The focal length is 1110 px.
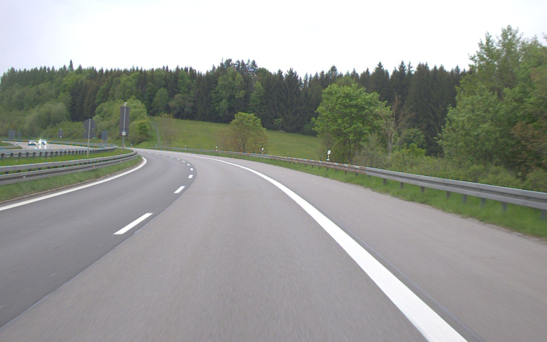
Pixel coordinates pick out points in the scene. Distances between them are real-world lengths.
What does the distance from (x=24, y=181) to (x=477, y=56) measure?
2896 centimetres

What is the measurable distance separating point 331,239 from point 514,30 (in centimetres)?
4018

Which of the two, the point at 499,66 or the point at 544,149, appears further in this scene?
the point at 499,66

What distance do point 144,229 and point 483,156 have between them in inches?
1172

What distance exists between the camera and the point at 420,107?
79162 mm

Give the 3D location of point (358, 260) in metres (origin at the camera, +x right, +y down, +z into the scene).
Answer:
(1.17, 1.21, 15.14)

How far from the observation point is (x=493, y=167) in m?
47.5

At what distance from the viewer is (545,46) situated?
5121 cm

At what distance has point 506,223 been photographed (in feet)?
72.5

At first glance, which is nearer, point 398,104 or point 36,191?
point 36,191

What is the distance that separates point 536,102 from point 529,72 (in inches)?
92.9

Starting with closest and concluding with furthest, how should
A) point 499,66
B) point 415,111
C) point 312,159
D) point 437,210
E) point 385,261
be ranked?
1. point 385,261
2. point 437,210
3. point 499,66
4. point 312,159
5. point 415,111

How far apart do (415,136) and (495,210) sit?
184ft

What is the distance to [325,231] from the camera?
799 inches

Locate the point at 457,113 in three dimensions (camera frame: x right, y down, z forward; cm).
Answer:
(815, -255, 4900)

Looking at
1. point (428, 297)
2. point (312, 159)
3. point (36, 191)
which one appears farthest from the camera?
point (312, 159)

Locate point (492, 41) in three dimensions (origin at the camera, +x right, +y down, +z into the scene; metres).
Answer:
(11.04, -6.50, 55.75)

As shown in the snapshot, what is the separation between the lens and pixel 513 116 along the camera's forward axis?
4796cm

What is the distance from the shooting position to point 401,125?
261 feet

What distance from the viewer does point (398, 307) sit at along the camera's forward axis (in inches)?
419

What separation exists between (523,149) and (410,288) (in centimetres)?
3732

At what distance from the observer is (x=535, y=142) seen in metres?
47.2

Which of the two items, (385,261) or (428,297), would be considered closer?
(428,297)
